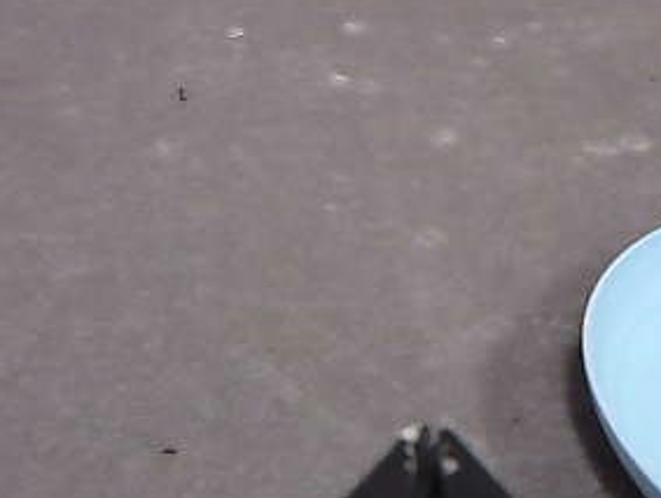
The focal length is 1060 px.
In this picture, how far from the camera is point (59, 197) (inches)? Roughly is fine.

Point (59, 197) sits about 17in away.

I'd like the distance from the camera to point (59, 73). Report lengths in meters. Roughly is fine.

Around 0.54m.

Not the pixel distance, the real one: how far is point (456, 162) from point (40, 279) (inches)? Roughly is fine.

Just about 7in.

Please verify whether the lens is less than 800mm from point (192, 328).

yes

